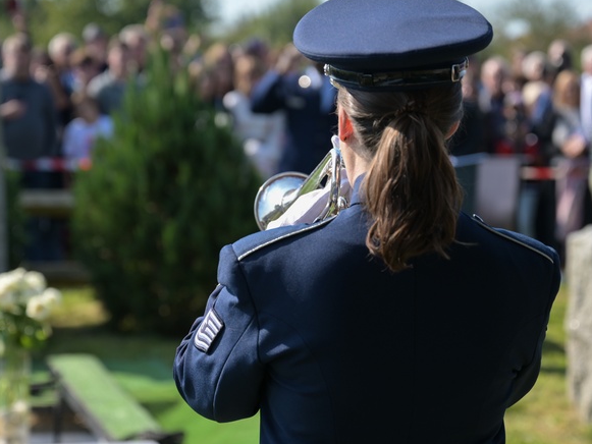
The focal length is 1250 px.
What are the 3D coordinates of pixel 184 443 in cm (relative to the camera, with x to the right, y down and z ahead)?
(-64, 128, 720)

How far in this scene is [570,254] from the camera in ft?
25.7

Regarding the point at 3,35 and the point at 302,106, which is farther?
the point at 3,35

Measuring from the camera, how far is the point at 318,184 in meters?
2.49

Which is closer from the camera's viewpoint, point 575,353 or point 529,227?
point 575,353

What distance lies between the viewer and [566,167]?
13.4 metres

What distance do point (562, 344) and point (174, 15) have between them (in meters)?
8.44

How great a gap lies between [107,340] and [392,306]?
7.89 m

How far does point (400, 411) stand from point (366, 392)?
71 millimetres

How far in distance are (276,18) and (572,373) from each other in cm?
6598

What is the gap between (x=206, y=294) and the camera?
9.81 m

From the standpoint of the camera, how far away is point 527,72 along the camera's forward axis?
14.9 metres

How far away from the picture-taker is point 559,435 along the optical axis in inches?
283

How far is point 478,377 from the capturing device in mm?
2214

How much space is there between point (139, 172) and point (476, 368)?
7834 mm

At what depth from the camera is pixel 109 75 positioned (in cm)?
1284

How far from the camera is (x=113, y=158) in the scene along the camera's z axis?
10037mm

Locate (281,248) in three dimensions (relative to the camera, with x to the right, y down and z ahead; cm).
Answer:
(-2, 5, 218)

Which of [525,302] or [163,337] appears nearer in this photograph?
[525,302]

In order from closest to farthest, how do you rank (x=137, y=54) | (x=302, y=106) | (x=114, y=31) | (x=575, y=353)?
(x=575, y=353)
(x=302, y=106)
(x=137, y=54)
(x=114, y=31)

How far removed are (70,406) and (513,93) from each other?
8958mm

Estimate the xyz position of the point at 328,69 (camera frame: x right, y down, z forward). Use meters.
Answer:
(0.06, -0.27, 2.24)

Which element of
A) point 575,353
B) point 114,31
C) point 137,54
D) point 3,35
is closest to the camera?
point 575,353
